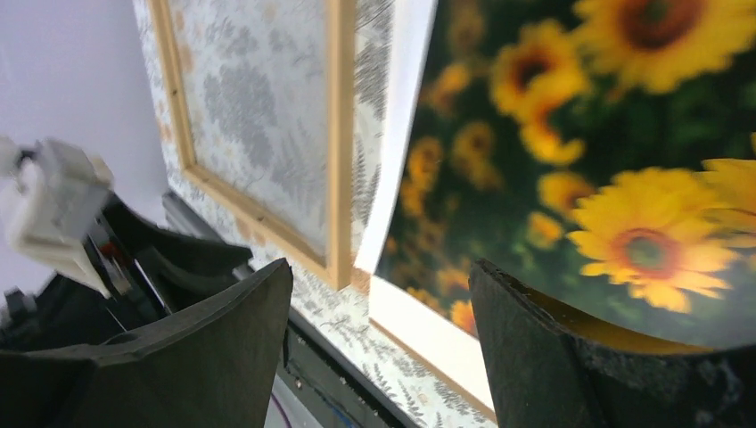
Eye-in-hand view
Compared with the fingertips, the wooden frame bar @ column 329, row 265 sits off to the side by four centimetres to the left.
In the gripper's forward direction, the gap from the tips to the wooden frame bar @ column 329, row 265 measures ten centimetres.
